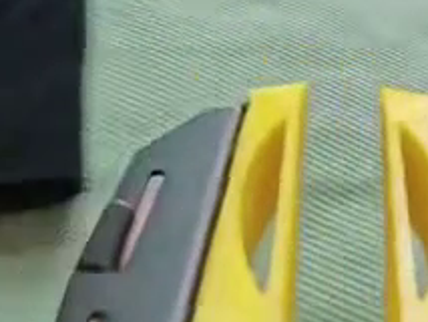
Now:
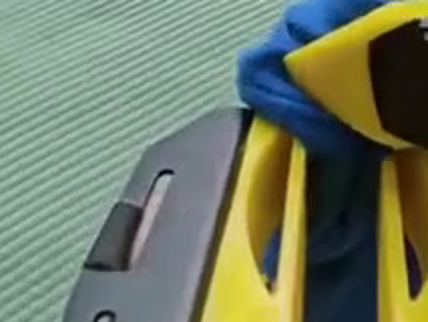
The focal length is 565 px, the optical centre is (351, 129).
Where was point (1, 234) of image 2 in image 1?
[194, 109]
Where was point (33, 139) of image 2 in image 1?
[217, 62]
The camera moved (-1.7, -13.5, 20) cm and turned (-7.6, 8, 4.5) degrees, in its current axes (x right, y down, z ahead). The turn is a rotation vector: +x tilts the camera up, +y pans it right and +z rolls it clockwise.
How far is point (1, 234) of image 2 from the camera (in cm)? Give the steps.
In image 1: (194, 109)
Lens distortion: too large to triangulate
Depth ≈ 29.6 cm
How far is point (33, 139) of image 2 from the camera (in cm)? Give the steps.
In image 1: (217, 62)
Lens distortion: too large to triangulate
Depth ≈ 33.6 cm
